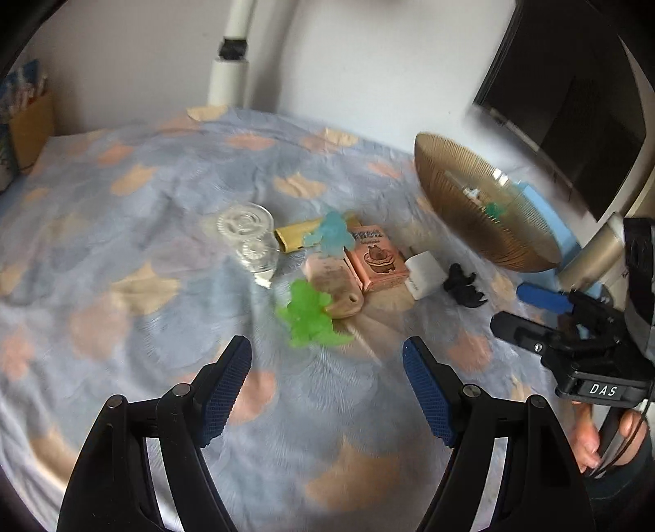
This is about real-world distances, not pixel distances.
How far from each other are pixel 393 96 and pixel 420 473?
0.476 meters

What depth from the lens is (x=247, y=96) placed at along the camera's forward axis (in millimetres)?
301

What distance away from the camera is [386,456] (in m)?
0.119

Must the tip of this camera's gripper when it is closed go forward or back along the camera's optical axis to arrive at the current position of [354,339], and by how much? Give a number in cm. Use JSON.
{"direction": "forward", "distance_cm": 3.4}

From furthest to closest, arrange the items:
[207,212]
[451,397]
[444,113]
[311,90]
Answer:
[444,113]
[311,90]
[207,212]
[451,397]

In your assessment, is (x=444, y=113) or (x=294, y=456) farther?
(x=444, y=113)

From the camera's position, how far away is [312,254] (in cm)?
19.1

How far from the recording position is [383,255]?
19.4 centimetres

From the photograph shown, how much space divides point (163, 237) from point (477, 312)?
0.943ft

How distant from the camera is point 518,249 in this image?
0.624ft

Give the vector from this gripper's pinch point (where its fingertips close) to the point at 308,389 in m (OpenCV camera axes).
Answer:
(-0.009, 0.033, 0.006)

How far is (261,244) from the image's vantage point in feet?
0.582

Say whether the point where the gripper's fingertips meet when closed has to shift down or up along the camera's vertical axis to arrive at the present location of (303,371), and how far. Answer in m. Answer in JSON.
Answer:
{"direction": "down", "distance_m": 0.024}

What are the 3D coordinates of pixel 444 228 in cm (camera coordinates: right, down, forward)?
(15.0, -5.6, 28.6)

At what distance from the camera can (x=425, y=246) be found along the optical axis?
0.248 metres

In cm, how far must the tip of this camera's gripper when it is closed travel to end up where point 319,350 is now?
2.7

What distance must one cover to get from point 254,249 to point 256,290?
0.098 ft

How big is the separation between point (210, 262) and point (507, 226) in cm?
42.9

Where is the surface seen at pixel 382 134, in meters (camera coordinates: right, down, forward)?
(0.102, -0.246, 0.388)

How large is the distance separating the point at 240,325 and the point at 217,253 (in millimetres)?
62

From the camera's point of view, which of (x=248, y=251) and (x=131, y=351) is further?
(x=248, y=251)

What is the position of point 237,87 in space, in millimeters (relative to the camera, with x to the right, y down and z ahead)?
(-103, -221, 226)

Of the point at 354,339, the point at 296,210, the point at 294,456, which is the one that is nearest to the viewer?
the point at 294,456

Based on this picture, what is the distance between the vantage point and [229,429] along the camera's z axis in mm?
110

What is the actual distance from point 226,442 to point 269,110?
412mm

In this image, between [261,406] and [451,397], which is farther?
[261,406]

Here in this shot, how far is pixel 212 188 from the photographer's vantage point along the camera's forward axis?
20.8cm
